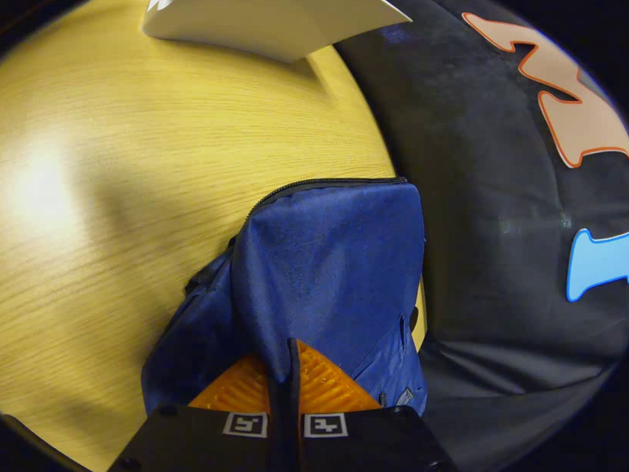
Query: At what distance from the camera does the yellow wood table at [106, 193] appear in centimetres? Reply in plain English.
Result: About 9.3 centimetres from the camera.
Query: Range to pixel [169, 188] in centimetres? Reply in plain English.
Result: Roughly 12.5 centimetres.
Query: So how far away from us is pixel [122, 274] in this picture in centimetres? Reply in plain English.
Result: About 9.4 centimetres from the camera.
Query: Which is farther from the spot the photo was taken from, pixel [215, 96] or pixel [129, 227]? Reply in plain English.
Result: That's pixel [215, 96].
